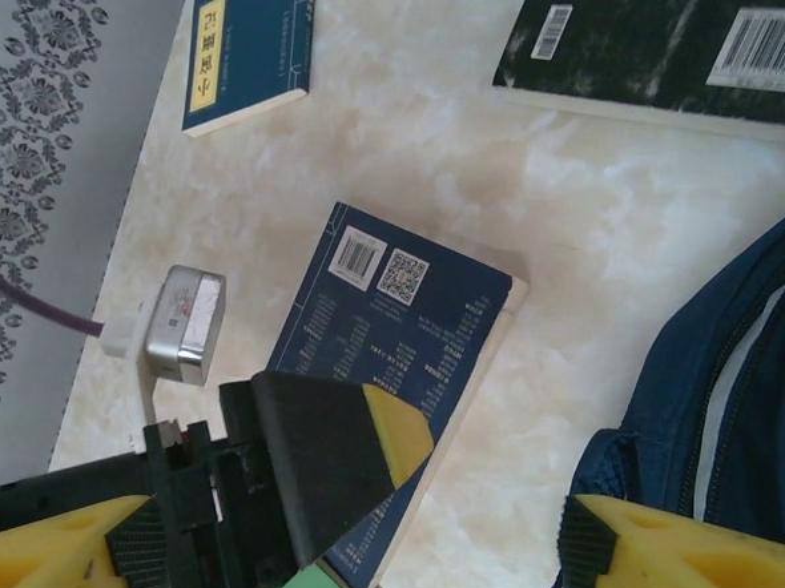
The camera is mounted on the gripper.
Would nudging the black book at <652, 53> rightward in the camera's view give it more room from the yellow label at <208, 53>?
yes
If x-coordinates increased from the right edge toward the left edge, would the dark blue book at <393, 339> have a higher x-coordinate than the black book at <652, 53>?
yes
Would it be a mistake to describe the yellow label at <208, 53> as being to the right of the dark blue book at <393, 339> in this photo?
yes
